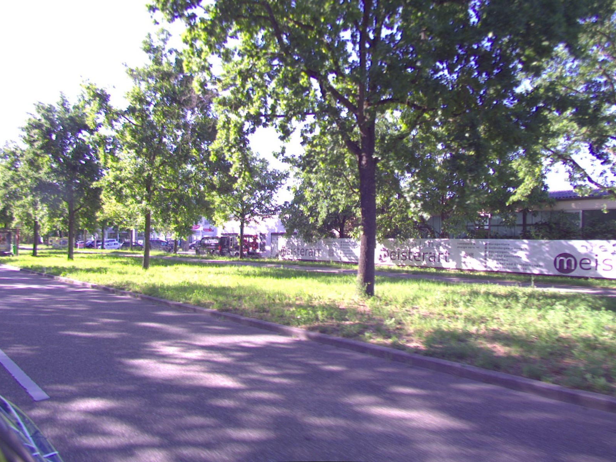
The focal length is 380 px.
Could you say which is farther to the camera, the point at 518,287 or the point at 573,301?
the point at 518,287

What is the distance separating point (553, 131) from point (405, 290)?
5.68m

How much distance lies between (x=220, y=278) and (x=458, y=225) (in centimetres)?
1226

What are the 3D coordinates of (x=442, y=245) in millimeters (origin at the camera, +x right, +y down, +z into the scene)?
(7507, 751, 21035)

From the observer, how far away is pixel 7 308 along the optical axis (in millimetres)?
8779

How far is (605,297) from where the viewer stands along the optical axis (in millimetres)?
9008

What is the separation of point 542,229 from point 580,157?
8205mm

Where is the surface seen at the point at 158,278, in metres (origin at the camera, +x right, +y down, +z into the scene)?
(-5.49, 1.71, 14.42)

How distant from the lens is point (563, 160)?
15.6 metres

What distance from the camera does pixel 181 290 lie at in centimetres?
1078

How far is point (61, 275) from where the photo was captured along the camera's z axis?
52.7 ft

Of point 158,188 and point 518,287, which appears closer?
point 518,287

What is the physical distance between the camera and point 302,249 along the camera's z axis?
2927 centimetres

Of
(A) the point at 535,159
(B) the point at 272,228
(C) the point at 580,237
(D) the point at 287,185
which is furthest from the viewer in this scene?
(B) the point at 272,228

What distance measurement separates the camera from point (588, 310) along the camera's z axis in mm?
6976

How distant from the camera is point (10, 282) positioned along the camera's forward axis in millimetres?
14768

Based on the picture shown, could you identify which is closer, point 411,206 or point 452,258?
point 411,206

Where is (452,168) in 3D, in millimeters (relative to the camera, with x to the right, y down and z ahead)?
(2868, -1201, 7465)

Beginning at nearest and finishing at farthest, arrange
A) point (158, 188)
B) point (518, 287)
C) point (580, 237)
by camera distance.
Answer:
point (518, 287), point (158, 188), point (580, 237)

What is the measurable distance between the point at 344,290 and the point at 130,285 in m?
6.92

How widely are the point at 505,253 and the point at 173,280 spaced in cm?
1534

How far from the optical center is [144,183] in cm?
1710

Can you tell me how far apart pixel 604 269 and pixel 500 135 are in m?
11.8
